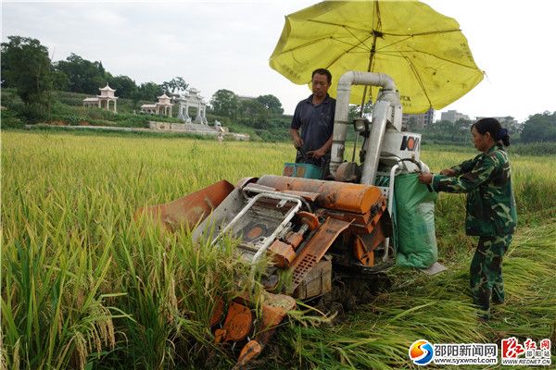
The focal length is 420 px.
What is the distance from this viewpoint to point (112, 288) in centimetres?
216

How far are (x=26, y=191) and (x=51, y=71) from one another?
33032 millimetres

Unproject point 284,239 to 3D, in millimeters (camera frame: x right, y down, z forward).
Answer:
(44, 347, 2695)

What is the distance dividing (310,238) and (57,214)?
1899 millimetres

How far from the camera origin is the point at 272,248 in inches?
101

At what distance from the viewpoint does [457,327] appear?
293cm

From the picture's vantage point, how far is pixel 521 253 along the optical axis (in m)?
4.72

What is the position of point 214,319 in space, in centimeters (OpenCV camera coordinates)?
(-35, 75, 234)

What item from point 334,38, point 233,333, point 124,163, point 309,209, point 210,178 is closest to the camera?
point 233,333

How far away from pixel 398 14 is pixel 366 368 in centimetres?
289

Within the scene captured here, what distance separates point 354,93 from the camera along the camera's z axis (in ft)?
17.6

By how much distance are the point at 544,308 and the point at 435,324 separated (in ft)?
3.59

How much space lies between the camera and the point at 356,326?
2768mm

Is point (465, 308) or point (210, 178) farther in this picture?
point (210, 178)

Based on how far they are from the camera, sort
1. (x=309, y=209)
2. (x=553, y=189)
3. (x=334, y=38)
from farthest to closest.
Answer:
(x=553, y=189) → (x=334, y=38) → (x=309, y=209)

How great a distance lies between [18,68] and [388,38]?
110 ft

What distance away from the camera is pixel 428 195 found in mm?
3357

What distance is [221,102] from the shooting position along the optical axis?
2238 inches

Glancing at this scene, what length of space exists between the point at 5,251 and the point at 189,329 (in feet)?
3.14

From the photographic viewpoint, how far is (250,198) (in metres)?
3.35

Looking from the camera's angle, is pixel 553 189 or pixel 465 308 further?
pixel 553 189

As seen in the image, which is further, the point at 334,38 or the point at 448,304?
the point at 334,38

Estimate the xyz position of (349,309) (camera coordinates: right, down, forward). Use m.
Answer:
(0.52, 0.91, 3.07)
